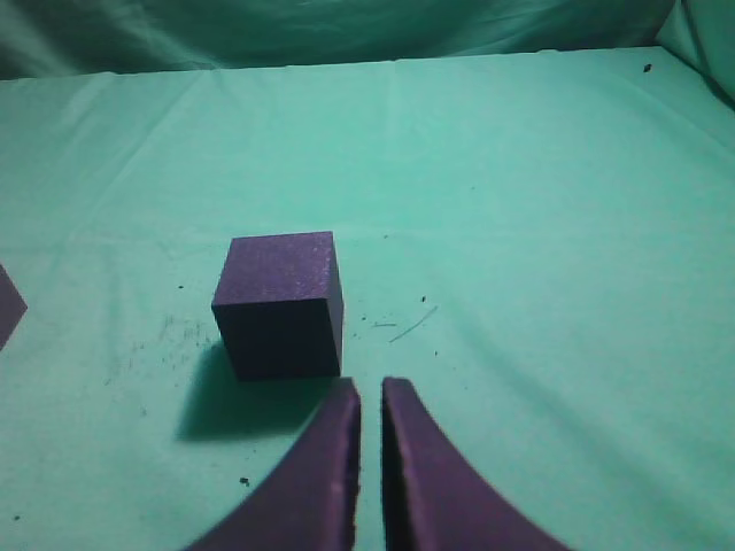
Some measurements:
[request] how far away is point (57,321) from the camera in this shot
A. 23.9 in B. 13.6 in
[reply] B
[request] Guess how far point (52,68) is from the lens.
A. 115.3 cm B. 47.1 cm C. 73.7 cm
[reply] C
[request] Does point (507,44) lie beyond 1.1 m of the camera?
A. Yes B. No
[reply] B
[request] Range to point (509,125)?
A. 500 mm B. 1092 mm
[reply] A
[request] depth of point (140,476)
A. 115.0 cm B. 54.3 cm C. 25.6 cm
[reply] C
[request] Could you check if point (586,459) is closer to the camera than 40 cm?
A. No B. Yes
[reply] B
